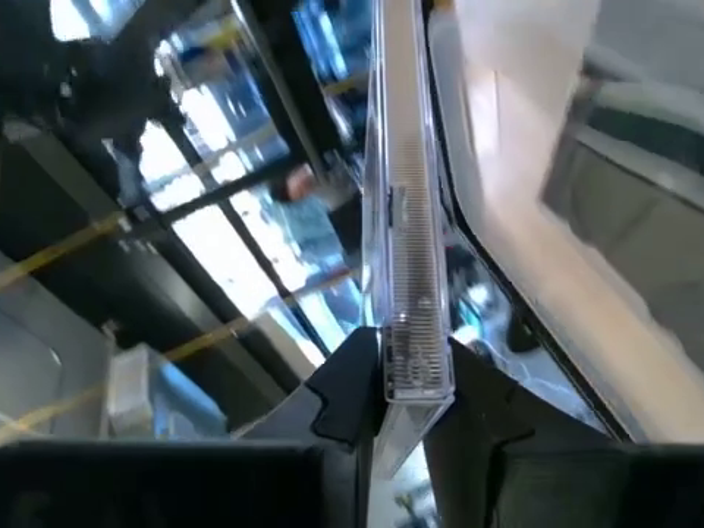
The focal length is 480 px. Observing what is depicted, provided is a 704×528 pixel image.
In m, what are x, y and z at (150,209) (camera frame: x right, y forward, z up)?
(-0.390, 0.916, 0.106)

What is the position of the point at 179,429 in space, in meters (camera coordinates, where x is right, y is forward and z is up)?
(-1.229, 3.359, -1.177)

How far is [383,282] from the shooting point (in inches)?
3.35

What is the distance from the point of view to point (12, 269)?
109.90 inches

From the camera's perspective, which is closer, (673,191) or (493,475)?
(493,475)

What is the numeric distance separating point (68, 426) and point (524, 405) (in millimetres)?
3419

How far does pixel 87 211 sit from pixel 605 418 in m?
2.98

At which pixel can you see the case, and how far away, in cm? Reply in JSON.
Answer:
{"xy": [408, 220], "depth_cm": 8.8}

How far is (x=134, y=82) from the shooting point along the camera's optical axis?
23.9 cm

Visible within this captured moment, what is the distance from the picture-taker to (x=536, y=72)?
29.9cm

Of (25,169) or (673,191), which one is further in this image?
(25,169)

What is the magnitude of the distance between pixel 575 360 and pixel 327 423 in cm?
45.9

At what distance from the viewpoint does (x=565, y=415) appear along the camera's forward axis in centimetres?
6.5

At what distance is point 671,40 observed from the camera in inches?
7.57

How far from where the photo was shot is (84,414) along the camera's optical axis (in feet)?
9.79

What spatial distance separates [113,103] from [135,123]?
16mm

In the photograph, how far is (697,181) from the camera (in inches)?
8.40

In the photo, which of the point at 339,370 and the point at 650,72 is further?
the point at 650,72
